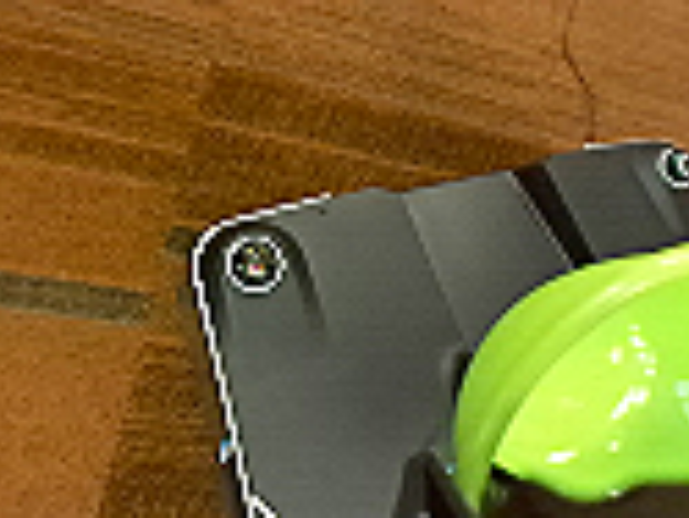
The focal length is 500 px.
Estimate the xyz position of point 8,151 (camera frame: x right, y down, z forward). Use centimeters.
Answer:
(-48.5, -15.5, 74.1)

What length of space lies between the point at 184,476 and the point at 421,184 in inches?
22.69

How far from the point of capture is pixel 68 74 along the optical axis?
0.79m

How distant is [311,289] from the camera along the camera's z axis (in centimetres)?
47.3

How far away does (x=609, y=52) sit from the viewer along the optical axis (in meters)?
1.08

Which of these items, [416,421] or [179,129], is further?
[179,129]

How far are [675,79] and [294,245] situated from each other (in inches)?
42.37

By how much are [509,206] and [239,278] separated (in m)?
0.33

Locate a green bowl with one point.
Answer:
[653, 377]

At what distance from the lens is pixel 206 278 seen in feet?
1.51

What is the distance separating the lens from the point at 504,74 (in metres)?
0.99

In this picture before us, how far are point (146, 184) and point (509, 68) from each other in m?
0.72

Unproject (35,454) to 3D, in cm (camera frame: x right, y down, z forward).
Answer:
(-38.6, 24.5, 64.0)

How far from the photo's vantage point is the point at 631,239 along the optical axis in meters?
0.58

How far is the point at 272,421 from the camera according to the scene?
432 mm

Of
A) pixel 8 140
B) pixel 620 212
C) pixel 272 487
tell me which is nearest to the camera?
pixel 272 487

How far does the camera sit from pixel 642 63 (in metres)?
1.09

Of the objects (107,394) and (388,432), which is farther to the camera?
(107,394)
